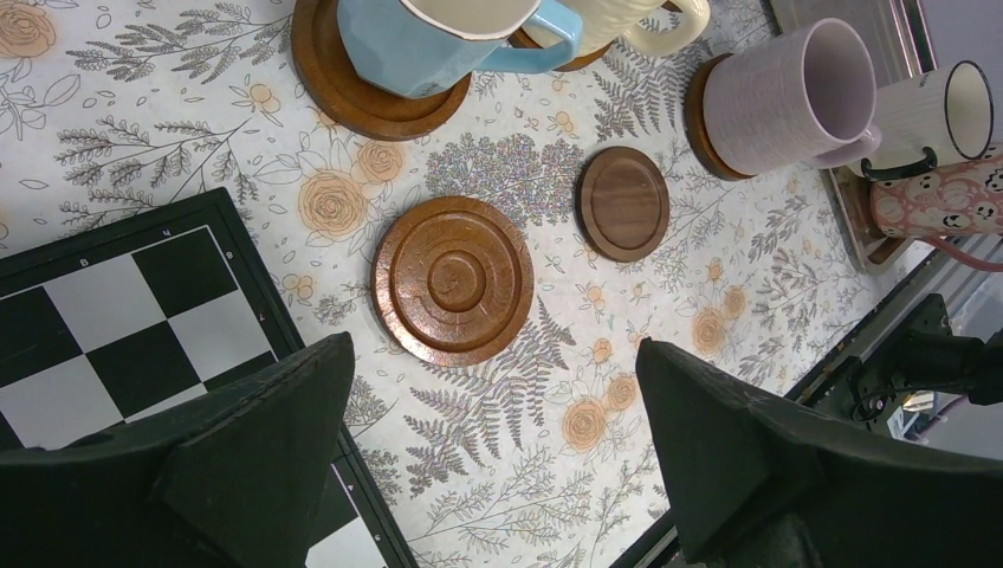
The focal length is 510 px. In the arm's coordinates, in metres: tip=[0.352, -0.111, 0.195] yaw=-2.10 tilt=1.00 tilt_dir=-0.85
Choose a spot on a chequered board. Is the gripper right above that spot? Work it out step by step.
Chequered board: at (134, 334)
Spot straight below the gripper: (368, 332)
Error right in the picture ~ -0.117 m
Error up in the picture ~ 0.001 m
Picture right, in the arm's axes = (cos(yaw), sin(yaw)) = (cos(-2.10), sin(-2.10)) = (-0.505, -0.863)
Picture up, in the arm's axes = (-sin(yaw), cos(yaw)) = (0.863, -0.505)
Move = error right * picture right + error up * picture up = -0.117 * (-0.505, -0.863) + 0.001 * (0.863, -0.505) = (0.060, 0.100) m
Goal = tip + move = (0.352, -0.111) + (0.060, 0.100) = (0.412, -0.011) m
Distance to move = sqrt(0.060**2 + 0.100**2) = 0.117 m
Lined up (within 0.02 m)? 0.117 >= 0.02, so no
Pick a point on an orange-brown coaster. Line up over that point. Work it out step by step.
Orange-brown coaster: at (709, 159)
Spot straight below the gripper: (368, 332)
Error right in the picture ~ 0.279 m
Error up in the picture ~ 0.145 m
Picture right, in the arm's axes = (cos(yaw), sin(yaw)) = (cos(-2.10), sin(-2.10)) = (-0.505, -0.863)
Picture up, in the arm's axes = (-sin(yaw), cos(yaw)) = (0.863, -0.505)
Move = error right * picture right + error up * picture up = 0.279 * (-0.505, -0.863) + 0.145 * (0.863, -0.505) = (-0.016, -0.314) m
Goal = tip + move = (0.352, -0.111) + (-0.016, -0.314) = (0.336, -0.425) m
Distance to move = sqrt((-0.016)**2 + (-0.314)**2) = 0.314 m
Lined up before moving (within 0.02 m)? 0.314 >= 0.02, so no
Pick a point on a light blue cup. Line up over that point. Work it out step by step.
Light blue cup: at (419, 42)
Spot straight below the gripper: (368, 332)
Error right in the picture ~ -0.003 m
Error up in the picture ~ 0.130 m
Picture right, in the arm's axes = (cos(yaw), sin(yaw)) = (cos(-2.10), sin(-2.10)) = (-0.505, -0.863)
Picture up, in the arm's axes = (-sin(yaw), cos(yaw)) = (0.863, -0.505)
Move = error right * picture right + error up * picture up = -0.003 * (-0.505, -0.863) + 0.130 * (0.863, -0.505) = (0.114, -0.063) m
Goal = tip + move = (0.352, -0.111) + (0.114, -0.063) = (0.466, -0.174) m
Distance to move = sqrt(0.114**2 + (-0.063)**2) = 0.130 m
Lined up before moving (within 0.02 m)? 0.130 >= 0.02, so no
